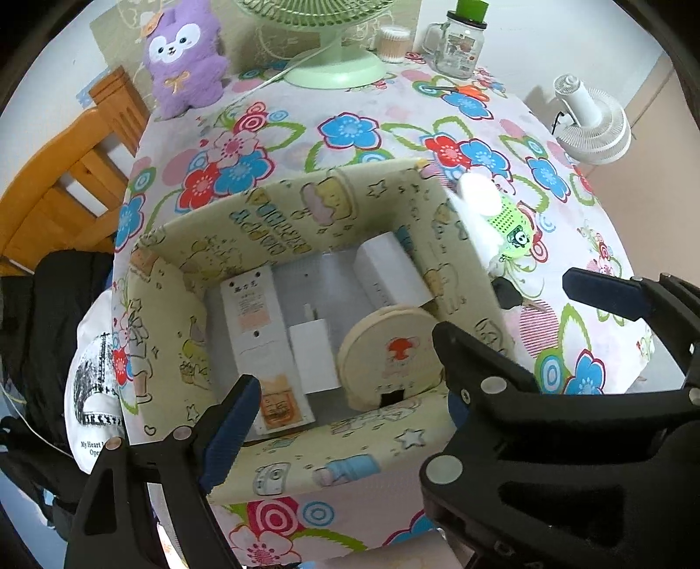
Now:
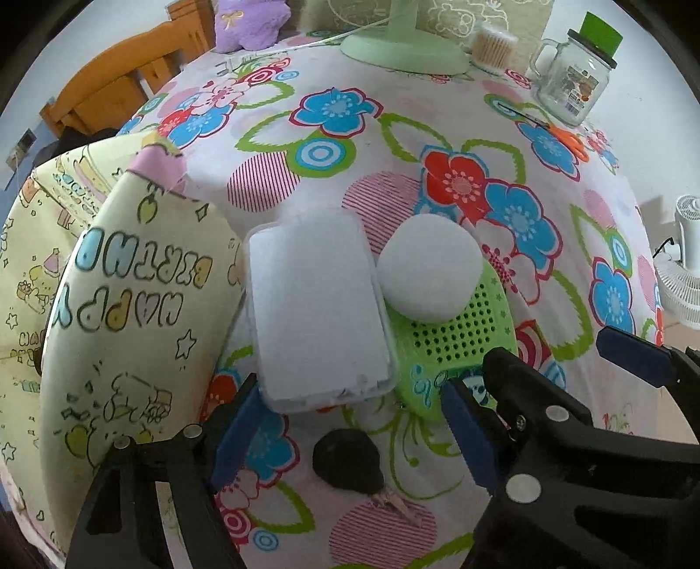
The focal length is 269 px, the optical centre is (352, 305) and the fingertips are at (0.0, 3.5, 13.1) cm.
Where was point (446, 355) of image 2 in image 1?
[503, 229]
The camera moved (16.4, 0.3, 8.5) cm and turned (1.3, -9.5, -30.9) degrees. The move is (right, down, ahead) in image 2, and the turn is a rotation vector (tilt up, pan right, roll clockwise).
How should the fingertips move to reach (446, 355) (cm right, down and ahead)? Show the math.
Same point in image 1: (503, 229)
Lens distortion: too large to triangulate
Depth by eye: about 12.4 cm
Right of the camera: about 4.6 cm
Down from the camera: about 2.4 cm
From the fingertips = (right, down, depth) - fingertips = (4.6, 2.4, 12.4) - (0.0, 3.5, 13.1) = (4.6, -1.1, -0.7) cm
Is that point where the fingertips would close? maybe
